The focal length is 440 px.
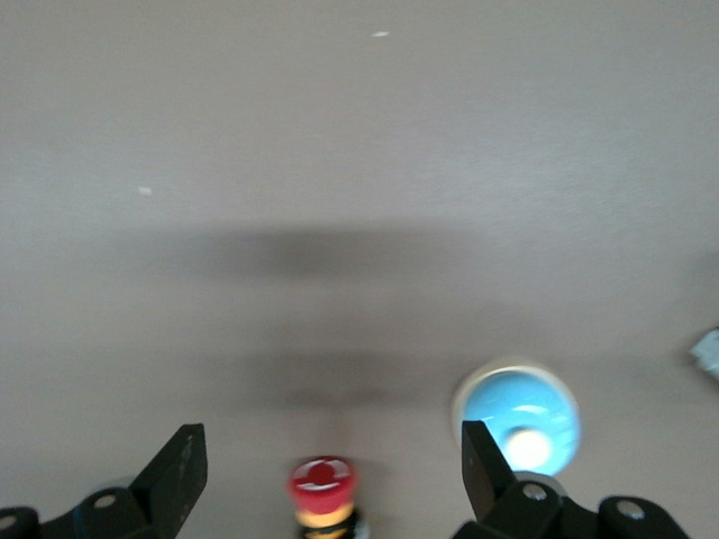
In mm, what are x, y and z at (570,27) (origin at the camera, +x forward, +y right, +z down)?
(222, 108, -126)

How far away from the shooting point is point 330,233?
25.2 cm

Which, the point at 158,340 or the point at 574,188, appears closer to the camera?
the point at 574,188

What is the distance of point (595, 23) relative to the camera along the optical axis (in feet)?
0.724

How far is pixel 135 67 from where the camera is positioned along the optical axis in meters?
0.257

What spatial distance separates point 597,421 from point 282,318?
7.50 inches

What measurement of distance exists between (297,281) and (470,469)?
0.502 feet

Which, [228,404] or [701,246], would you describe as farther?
[228,404]

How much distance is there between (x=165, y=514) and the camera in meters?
0.118

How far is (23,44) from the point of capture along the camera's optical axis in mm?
265

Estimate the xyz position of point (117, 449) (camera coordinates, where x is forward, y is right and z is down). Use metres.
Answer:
(0.289, -0.164, 0.120)

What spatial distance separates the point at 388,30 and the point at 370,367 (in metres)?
0.190

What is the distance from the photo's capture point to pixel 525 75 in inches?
8.97

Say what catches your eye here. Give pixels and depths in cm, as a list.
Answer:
- round blue bell (517, 422): 21.9 cm

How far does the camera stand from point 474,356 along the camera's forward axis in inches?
9.80

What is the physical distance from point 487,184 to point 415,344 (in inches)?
3.87

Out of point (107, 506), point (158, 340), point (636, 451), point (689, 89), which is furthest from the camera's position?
point (158, 340)

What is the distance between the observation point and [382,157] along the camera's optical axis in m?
0.243
